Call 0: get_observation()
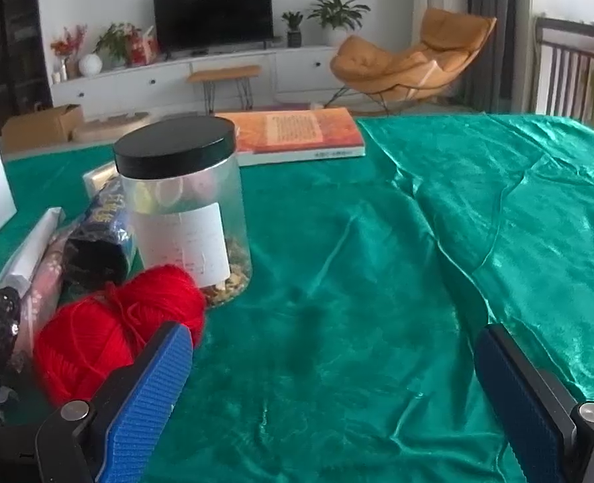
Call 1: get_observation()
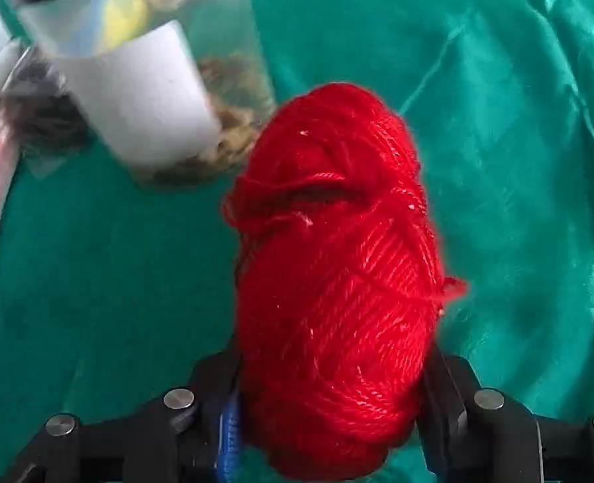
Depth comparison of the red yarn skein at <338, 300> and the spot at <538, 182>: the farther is the spot at <538, 182>.
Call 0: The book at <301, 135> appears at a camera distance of 0.519 m.
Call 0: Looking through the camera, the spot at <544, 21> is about 1.814 m away.
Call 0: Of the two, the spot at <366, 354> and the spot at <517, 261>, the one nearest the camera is the spot at <366, 354>.
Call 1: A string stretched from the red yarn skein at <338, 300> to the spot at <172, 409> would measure 0.041 m.
